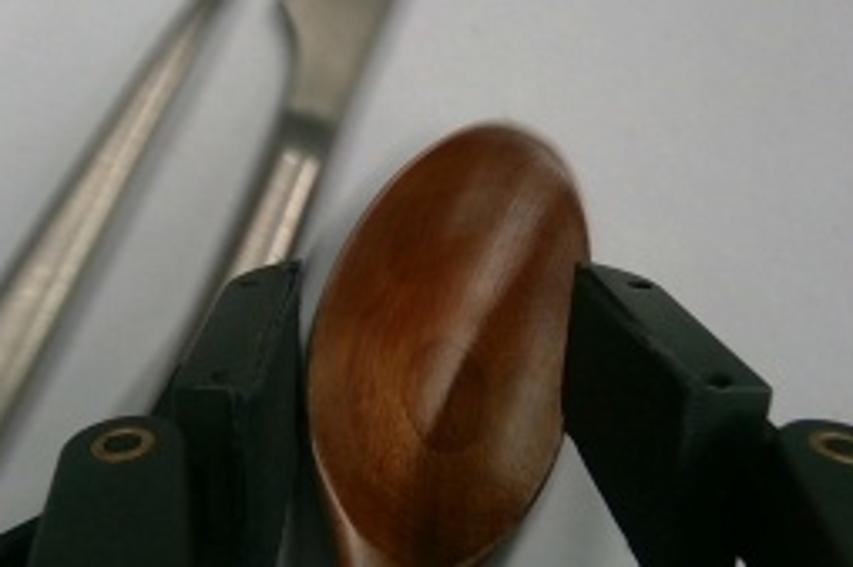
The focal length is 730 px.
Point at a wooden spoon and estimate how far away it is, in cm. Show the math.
Pixel: (444, 310)
Opposite edges: (311, 385), (560, 421)
Size in pixels = sqrt((560 - 311)^2 + (421 - 385)^2) = 252 px
Real size: about 3.4 cm
Depth = focal length * real size / size in pixels = 730 * 3.4 / 252 = 9.8 cm
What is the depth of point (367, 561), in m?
0.087
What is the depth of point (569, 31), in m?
0.152
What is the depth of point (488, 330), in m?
0.099
